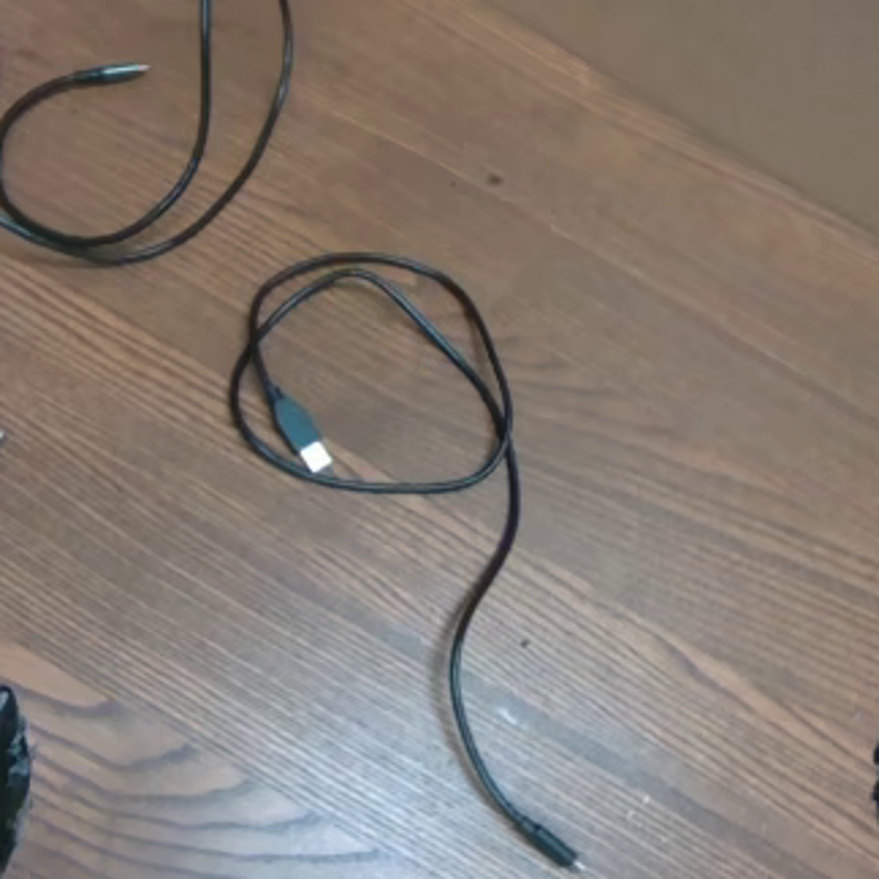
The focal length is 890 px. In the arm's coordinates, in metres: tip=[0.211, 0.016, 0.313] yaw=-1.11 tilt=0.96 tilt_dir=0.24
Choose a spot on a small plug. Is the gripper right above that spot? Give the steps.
Small plug: pixel (297, 430)
Where the gripper would land: (231, 841)
Offset right in the picture ≈ 0.009 m
Offset up in the picture ≈ 0.193 m
Picture right, in the arm's axes = (cos(yaw), sin(yaw)) = (cos(-1.11), sin(-1.11)) = (0.445, -0.896)
Picture up, in the arm's axes = (-sin(yaw), cos(yaw)) = (0.896, 0.445)
Move = offset right × picture right + offset up × picture up = 0.009 × (0.445, -0.896) + 0.193 × (0.896, 0.445) = (0.177, 0.078) m
New position = tip + move = (0.211, 0.016) + (0.177, 0.078) = (0.388, 0.094) m
Length of the move = √(0.177² + 0.078²) = 0.193 m
Lined up (within 0.02 m)? 0.193 ≥ 0.02, so no
